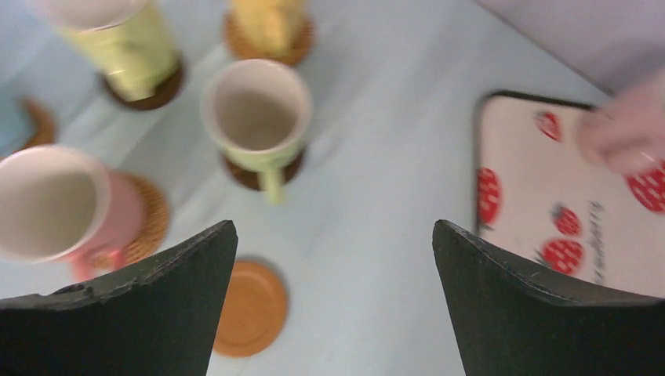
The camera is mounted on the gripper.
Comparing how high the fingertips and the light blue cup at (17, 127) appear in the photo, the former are lower.
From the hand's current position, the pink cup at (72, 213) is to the left.
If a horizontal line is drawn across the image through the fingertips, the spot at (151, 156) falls above it.
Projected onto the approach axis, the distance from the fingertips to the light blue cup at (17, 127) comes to 7 inches.
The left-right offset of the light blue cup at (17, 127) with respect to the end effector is 12 inches left.
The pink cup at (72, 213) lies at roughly 11 inches from the camera.
